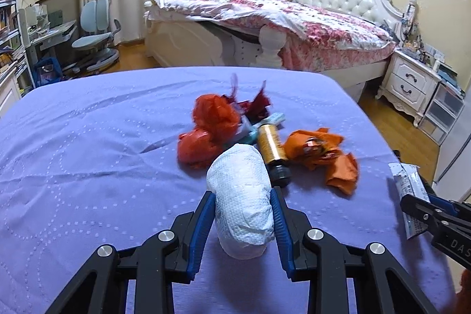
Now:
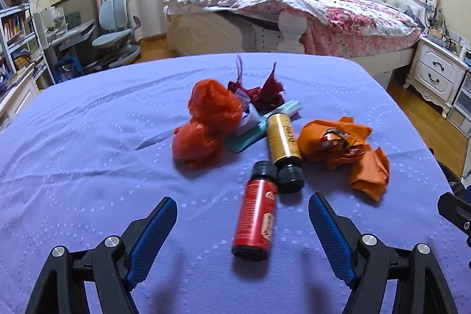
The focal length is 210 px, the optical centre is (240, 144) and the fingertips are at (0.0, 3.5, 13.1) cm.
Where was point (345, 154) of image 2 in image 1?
[322, 157]
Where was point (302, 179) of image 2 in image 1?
[289, 176]
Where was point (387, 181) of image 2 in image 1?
[357, 179]
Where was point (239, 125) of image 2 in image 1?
[236, 133]
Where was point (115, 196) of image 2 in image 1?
[126, 194]
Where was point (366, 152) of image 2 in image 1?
[339, 156]
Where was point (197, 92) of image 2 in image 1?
[203, 105]
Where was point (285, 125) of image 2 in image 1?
[274, 134]
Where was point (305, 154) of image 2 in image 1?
[290, 157]
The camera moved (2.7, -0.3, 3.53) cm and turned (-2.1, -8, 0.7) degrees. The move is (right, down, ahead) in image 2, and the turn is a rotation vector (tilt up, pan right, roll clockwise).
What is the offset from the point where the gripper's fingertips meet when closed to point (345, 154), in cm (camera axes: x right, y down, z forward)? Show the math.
Same point in image 1: (322, 157)
Lens distortion: too large to triangulate
Depth by eye ≈ 15.0 cm
Right of the camera ≈ 8.2 cm
Down from the camera ≈ 0.8 cm
From the fingertips = (right, down, depth) - fingertips = (8.2, 0.8, 15.0) - (0.0, 3.5, 13.1) = (8.2, -2.7, 1.9) cm
Is that point where the fingertips would close? no
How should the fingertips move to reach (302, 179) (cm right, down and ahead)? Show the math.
Same point in image 1: (289, 176)
Lens distortion: small
Corrected for the turn = (289, 176) rotated by (2.1, 8, -0.7) degrees = (321, 169)
Parallax in x = 321 - 302 = 19 px
Pixels from centre = 321 - 240 = 81 px
Depth = (focal length × move right - pixels from centre × move ahead) / parallax = (210 × 2.7 - 81 × 3.53) / 19 = (567 - 285.93) / 19 = 281.07 / 19 = 14.8 cm
Right of the camera ≈ 4.5 cm
Down from the camera ≈ 2.6 cm
From the fingertips = (right, down, depth) - fingertips = (4.5, 2.6, 14.8) - (0.0, 3.5, 13.1) = (4.5, -0.9, 1.7) cm
Is that point where the fingertips would close? no
